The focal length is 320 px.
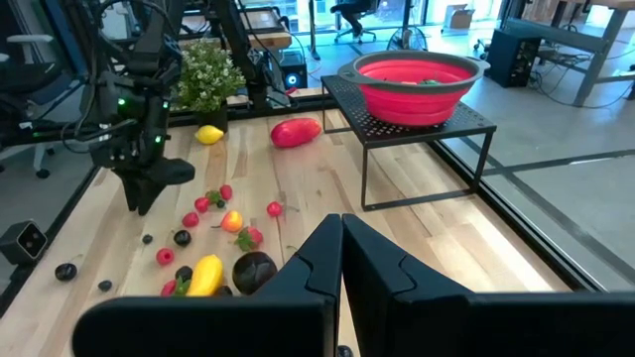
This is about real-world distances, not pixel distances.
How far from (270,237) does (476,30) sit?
4852mm

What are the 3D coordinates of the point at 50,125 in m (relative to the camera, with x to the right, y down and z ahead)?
(-0.698, -0.140, 0.842)

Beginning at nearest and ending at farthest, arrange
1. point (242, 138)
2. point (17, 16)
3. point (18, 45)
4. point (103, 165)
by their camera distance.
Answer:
1. point (103, 165)
2. point (242, 138)
3. point (18, 45)
4. point (17, 16)

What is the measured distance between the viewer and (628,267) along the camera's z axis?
1.395m

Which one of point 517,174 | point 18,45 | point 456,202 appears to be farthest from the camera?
point 18,45

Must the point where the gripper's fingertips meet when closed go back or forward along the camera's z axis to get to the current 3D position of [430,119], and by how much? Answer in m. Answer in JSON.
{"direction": "forward", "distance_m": 0.368}

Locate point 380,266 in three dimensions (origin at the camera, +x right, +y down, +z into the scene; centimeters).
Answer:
(1.4, 1.9, 6.9)

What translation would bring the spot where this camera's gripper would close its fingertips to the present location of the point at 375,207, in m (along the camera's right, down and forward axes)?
(0.094, 0.031, 0.445)

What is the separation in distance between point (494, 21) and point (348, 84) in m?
4.712

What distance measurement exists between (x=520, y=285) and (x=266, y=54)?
0.800m

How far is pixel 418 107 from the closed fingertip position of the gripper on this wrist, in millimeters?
390

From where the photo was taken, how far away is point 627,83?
285.8cm

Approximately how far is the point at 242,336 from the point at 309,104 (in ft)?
2.956

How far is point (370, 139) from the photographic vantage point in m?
0.476

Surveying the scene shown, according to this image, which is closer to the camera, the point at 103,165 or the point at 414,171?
the point at 103,165

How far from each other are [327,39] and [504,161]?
9.560 feet

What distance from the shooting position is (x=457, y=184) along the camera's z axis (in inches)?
23.54

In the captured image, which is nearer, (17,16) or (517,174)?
(517,174)

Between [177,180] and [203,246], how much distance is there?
0.113m

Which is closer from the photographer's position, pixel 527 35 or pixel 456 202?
pixel 456 202

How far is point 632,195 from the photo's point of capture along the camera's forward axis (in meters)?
1.766

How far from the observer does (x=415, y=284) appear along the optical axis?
0.061 metres

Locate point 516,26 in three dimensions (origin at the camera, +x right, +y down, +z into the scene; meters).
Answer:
(1.879, -1.419, 2.971)

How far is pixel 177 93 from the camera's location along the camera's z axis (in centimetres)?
68.6

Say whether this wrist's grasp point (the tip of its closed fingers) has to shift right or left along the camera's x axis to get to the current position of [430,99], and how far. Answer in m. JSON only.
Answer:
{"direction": "right", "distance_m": 0.148}

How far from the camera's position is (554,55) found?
2.785 metres

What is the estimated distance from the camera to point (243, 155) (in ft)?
2.372
